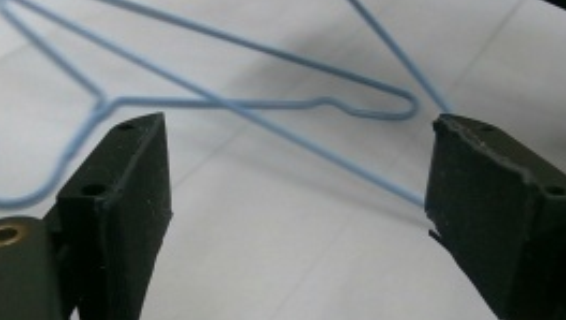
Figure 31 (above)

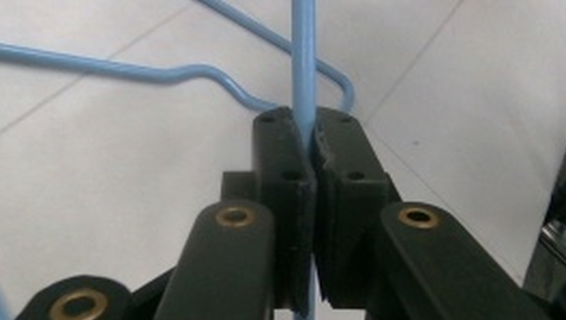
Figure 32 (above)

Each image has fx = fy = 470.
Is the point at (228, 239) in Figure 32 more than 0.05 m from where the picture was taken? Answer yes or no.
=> Yes.
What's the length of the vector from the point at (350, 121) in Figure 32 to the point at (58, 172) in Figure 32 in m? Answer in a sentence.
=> The segment joining the point at (350, 121) in Figure 32 and the point at (58, 172) in Figure 32 has a length of 0.094 m.
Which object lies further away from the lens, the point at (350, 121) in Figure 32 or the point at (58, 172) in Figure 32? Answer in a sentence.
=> Between the point at (350, 121) in Figure 32 and the point at (58, 172) in Figure 32, the object deeper in the scene is the point at (58, 172) in Figure 32.
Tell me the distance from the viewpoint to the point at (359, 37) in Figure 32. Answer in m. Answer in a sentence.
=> The point at (359, 37) in Figure 32 appears at a camera distance of 0.241 m.
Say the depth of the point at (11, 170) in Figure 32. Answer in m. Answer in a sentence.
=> From the lens, the point at (11, 170) in Figure 32 is about 0.139 m away.
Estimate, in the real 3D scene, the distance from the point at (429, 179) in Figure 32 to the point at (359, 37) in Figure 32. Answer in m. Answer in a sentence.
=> The direct distance between the point at (429, 179) in Figure 32 and the point at (359, 37) in Figure 32 works out to 0.080 m.
